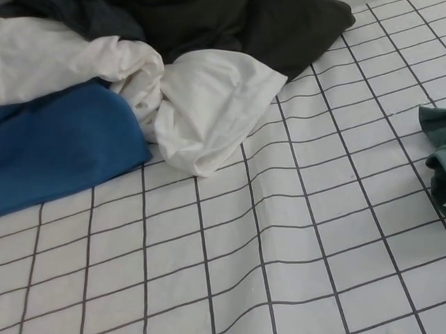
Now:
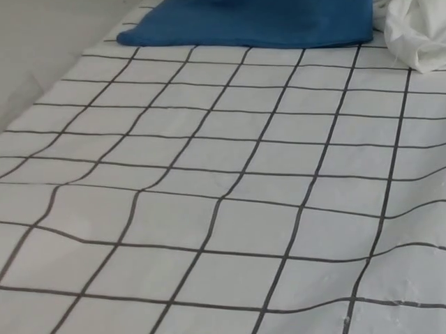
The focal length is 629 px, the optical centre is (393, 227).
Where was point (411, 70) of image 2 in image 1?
[196, 177]
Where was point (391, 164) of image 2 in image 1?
[206, 280]
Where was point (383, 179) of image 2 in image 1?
[204, 298]
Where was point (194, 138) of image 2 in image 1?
[24, 322]
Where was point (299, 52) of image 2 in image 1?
[89, 192]
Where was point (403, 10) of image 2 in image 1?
[169, 124]
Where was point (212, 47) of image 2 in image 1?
[6, 217]
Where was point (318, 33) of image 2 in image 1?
[100, 169]
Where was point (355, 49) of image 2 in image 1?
[140, 171]
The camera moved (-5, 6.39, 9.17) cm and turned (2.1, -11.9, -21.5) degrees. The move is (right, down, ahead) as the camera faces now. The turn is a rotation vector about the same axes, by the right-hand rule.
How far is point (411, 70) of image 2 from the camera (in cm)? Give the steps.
Match in image 1: (196, 177)
Lens distortion: small
Without the rotation = (196, 177) rotated by (-2.1, 11.9, 21.5) degrees = (356, 159)
Disparity in y = 159 - 70 = 89 px
Pixels from centre = 159 - 227 = -68 px
Depth = (focal length × move down - pixels from centre × move ahead) / disparity = (629 × 6.39 - (-68) × 9.17) / 89 = (4019.31 - (-623.56)) / 89 = 4642.87 / 89 = 52.2 cm
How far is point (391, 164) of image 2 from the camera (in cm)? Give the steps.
Match in image 1: (206, 280)
Lens distortion: small
Without the rotation = (206, 280) rotated by (-2.1, 11.9, 21.5) degrees = (328, 254)
Disparity in y = 254 - 164 = 90 px
Pixels from centre = 254 - 227 = 27 px
Depth = (focal length × move down - pixels from centre × move ahead) / disparity = (629 × 6.39 - 27 × 9.17) / 90 = (4019.31 - 247.59) / 90 = 3771.72 / 90 = 41.9 cm
